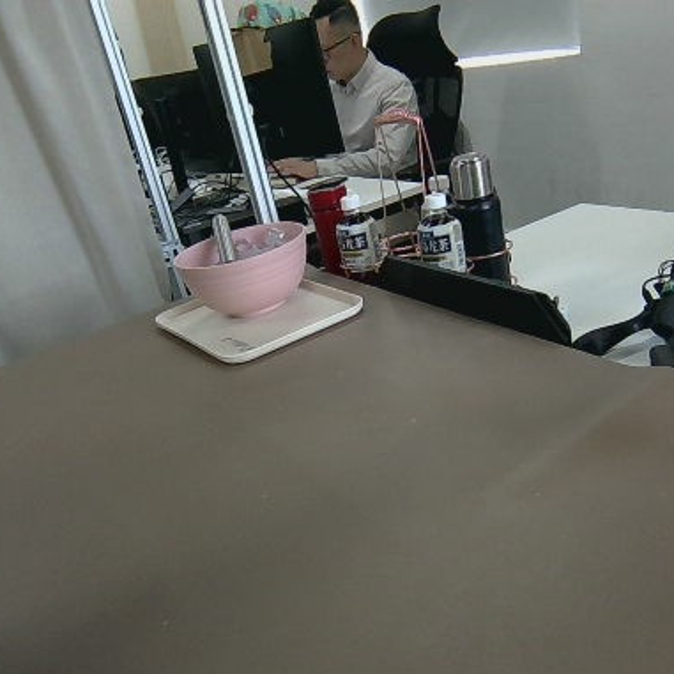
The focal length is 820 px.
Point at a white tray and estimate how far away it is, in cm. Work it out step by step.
Pixel: (234, 340)
Opposite edges: (182, 337), (361, 305)
Size in pixels = √((361 − 182)² + (337 − 305)²) = 182 px
Physical size ≈ 26.8 cm
Distance from the camera = focal length × physical size / size in pixels = 820 × 26.8 / 182 = 120.7 cm
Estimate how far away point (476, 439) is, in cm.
74.9
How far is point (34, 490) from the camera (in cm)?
85.2
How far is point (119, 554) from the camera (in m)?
0.704
